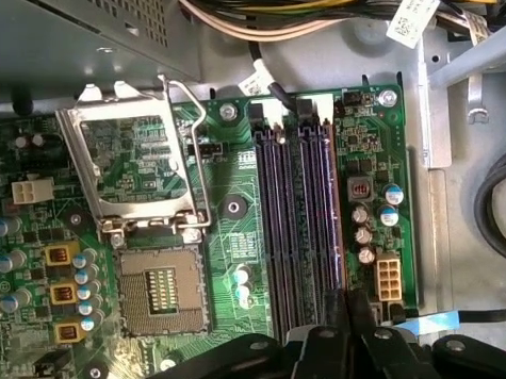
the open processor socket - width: 3.9cm.
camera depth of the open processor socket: 19.7cm.
